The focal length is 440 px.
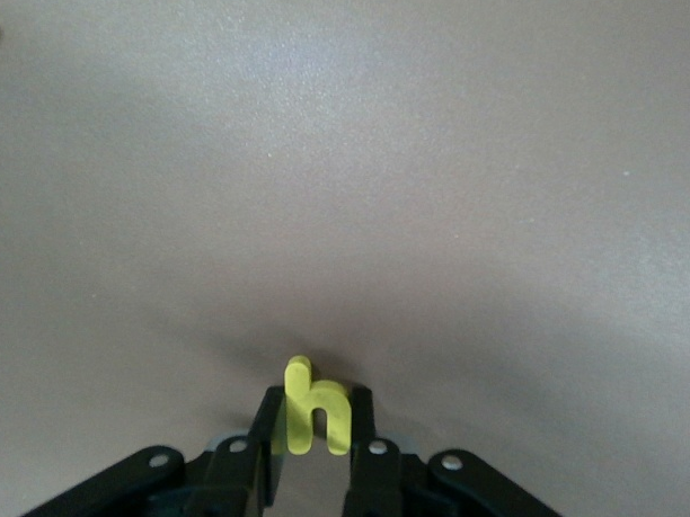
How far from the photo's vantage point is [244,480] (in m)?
0.103

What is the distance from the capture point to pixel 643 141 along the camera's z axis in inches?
5.61

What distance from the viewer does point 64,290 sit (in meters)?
0.159

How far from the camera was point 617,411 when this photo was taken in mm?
153

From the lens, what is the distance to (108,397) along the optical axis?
163mm

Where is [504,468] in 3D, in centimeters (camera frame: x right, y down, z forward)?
(5.8, 7.7, 15.7)

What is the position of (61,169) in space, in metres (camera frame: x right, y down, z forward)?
(-0.101, -0.032, 0.154)

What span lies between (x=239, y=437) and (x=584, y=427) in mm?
120

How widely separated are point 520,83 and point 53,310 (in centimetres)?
18.3

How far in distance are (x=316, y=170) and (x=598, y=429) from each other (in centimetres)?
13.6

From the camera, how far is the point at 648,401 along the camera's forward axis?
15.2 cm

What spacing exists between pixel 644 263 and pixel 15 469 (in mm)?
244

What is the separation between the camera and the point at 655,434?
15.3 cm

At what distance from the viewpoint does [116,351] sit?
0.161m

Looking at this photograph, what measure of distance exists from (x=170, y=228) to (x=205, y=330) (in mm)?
39

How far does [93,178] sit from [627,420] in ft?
0.684

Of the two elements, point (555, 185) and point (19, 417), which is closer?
point (555, 185)

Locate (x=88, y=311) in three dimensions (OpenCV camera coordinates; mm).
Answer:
(-94, 19, 160)

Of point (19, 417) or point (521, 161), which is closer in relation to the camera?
point (521, 161)

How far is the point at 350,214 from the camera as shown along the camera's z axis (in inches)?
5.93
